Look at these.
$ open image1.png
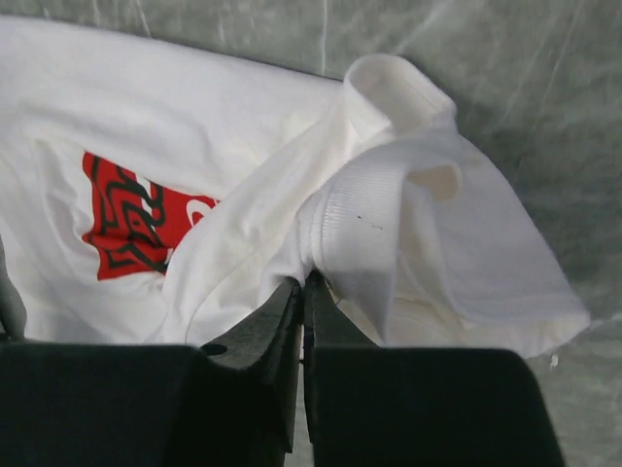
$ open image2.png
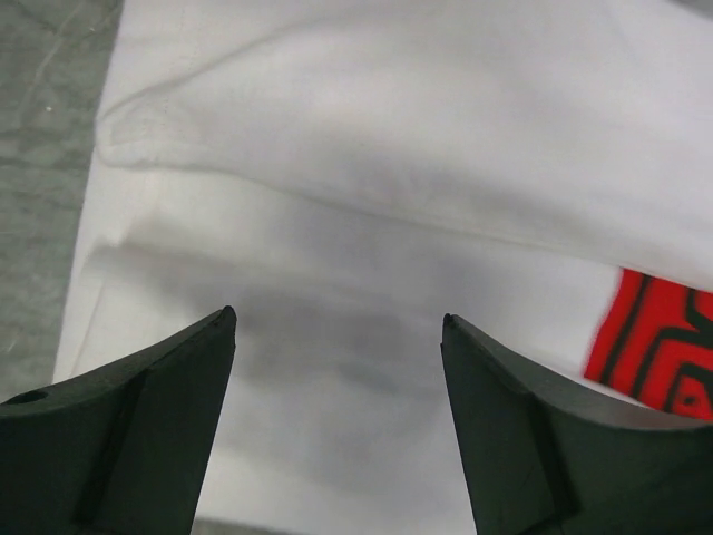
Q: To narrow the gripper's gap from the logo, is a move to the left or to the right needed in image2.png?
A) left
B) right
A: B) right
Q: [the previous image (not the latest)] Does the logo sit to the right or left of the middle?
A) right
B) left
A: B) left
